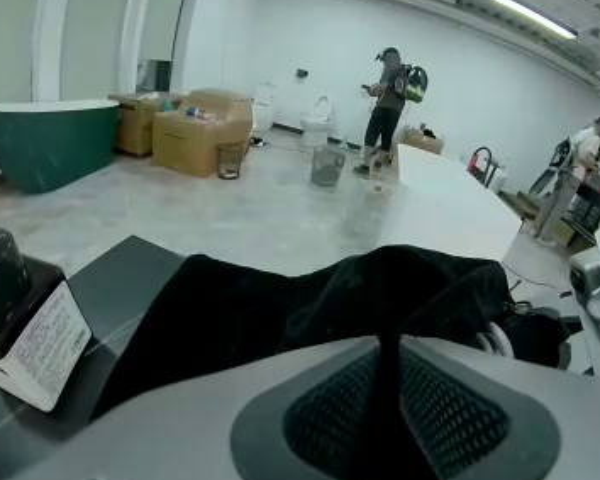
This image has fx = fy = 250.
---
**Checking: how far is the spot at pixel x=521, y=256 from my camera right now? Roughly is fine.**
183 centimetres.

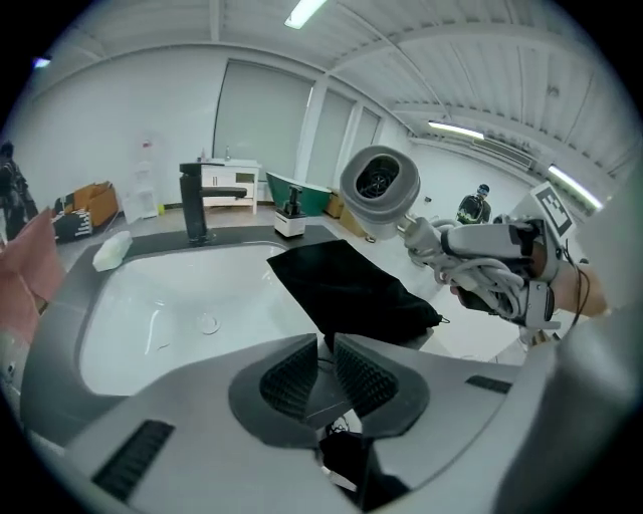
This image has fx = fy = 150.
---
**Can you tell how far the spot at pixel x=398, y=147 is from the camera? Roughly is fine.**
342 centimetres.

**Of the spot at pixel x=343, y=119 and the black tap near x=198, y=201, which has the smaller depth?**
The black tap near x=198, y=201.

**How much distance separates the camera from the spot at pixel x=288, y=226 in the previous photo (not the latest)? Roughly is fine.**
183 centimetres.

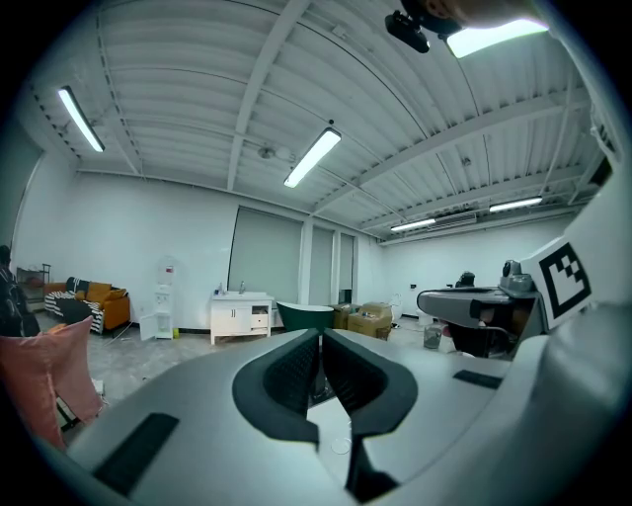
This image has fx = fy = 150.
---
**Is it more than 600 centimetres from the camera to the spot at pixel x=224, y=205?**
Nope.

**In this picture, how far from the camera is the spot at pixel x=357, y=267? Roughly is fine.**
446 centimetres.

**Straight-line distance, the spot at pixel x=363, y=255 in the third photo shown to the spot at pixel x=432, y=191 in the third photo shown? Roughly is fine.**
273 centimetres.

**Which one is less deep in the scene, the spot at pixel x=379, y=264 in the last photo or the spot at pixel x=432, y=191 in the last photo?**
The spot at pixel x=432, y=191 in the last photo.

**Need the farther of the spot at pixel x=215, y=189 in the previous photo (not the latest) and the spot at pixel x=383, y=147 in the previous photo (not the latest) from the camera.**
The spot at pixel x=215, y=189 in the previous photo (not the latest).

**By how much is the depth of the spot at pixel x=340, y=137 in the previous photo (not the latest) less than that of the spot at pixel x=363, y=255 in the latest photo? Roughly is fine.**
189 centimetres.

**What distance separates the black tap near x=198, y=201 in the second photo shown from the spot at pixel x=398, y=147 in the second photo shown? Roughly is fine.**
492 centimetres.

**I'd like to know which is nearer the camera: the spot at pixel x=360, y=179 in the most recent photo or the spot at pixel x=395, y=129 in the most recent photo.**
The spot at pixel x=395, y=129 in the most recent photo.

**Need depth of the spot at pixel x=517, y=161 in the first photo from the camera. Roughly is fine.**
312 centimetres.

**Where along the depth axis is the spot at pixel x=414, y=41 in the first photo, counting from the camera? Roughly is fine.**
294 centimetres.

